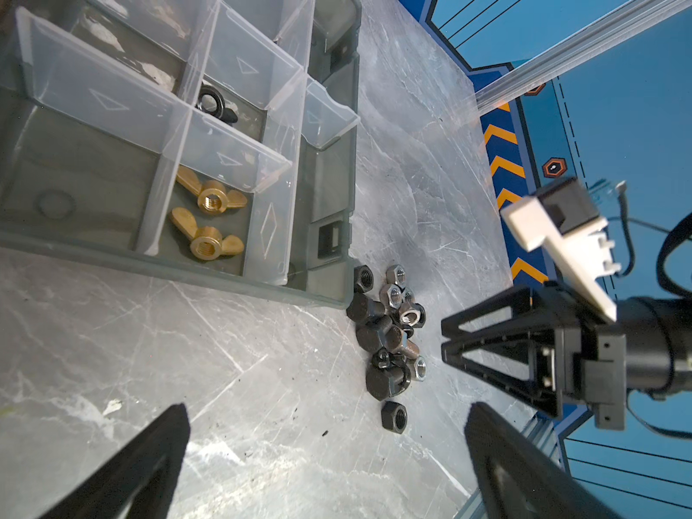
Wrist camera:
Q: What's the range from the camera to the spot at column 299, row 365? Roughly is fine.
A: 23 centimeters
Q: Find the distance between the spot at column 299, row 365 and the spot at column 407, row 303. Roughly is fine.
A: 14 centimeters
Q: How far is the spot at column 149, row 94 from the spot at column 629, row 487? Roughly is fine.
A: 91 centimeters
